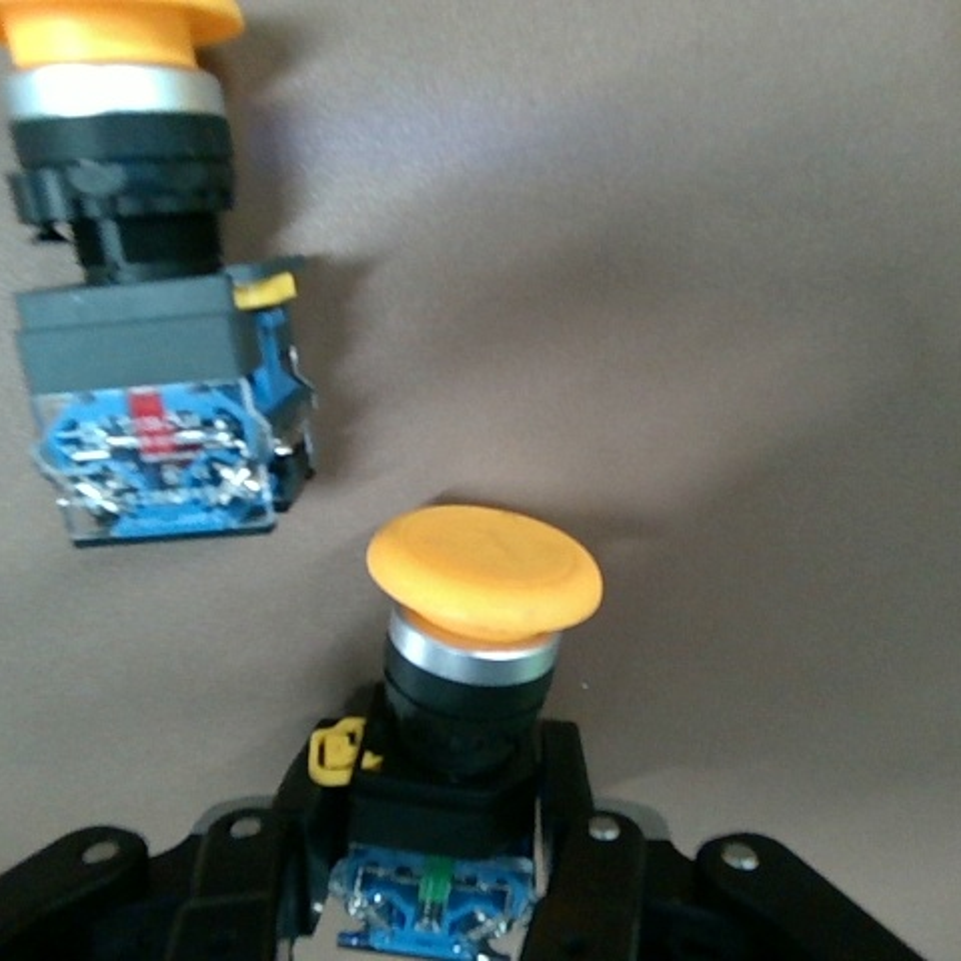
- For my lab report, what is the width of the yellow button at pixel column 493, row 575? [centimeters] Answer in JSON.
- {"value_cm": 4.0}
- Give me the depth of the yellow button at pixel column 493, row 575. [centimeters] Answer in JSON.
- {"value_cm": 12.6}
